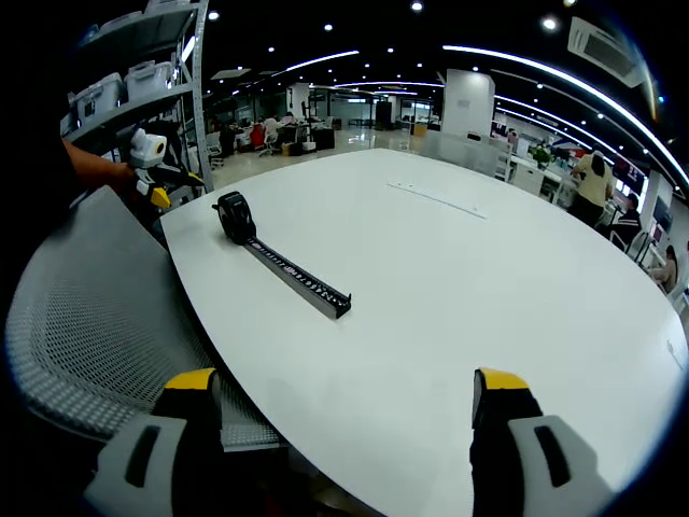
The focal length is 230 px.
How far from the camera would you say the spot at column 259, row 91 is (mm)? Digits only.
4685
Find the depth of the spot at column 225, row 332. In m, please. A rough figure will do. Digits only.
0.23
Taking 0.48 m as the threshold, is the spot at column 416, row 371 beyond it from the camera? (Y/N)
N
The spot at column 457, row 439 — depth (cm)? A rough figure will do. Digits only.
14
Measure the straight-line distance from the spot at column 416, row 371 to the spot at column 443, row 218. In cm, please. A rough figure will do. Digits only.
37
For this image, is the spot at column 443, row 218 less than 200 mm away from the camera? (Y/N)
N
